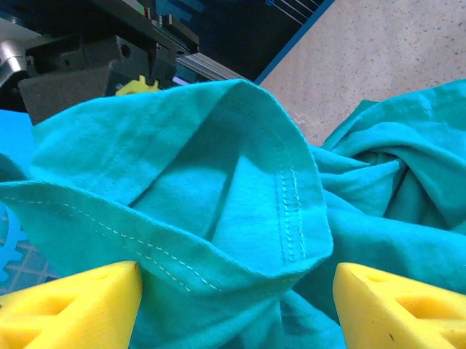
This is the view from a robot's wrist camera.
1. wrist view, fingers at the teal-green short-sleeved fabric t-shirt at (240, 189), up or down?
up
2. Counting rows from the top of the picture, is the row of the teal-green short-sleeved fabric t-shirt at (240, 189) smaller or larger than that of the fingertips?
smaller
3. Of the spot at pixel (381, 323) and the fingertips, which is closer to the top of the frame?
the fingertips
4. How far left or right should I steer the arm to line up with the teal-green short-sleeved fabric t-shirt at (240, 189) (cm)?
0.1 to the right
